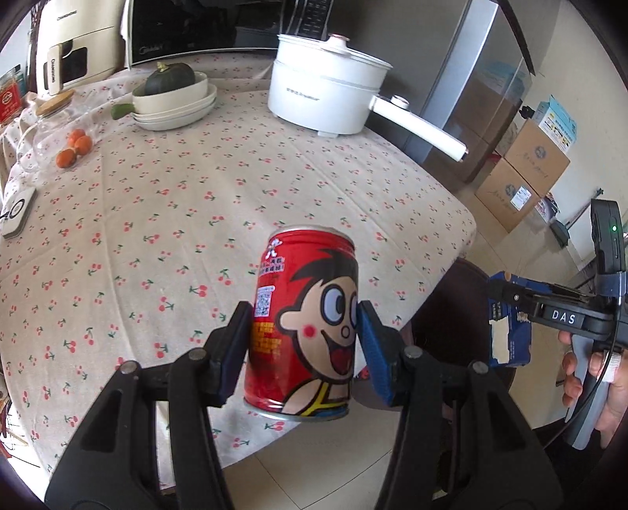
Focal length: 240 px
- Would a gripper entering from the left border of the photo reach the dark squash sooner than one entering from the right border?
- Yes.
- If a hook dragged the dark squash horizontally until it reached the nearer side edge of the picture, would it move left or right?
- Left.
